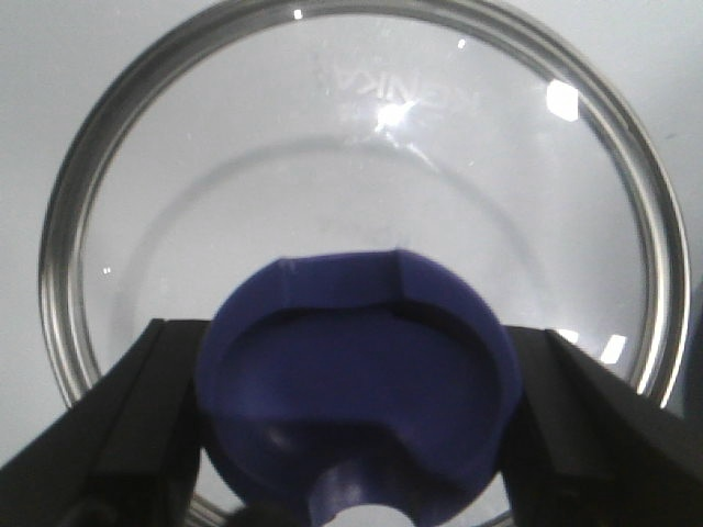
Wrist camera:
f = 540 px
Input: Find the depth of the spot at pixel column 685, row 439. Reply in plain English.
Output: Its depth is about 7.4 cm.
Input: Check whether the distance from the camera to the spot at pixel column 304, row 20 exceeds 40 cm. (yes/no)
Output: No
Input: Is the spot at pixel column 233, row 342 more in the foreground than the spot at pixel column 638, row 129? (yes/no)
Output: Yes
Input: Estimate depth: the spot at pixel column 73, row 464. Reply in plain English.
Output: Approximately 7.1 cm.
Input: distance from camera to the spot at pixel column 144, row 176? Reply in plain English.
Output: Its depth is about 18.7 cm.
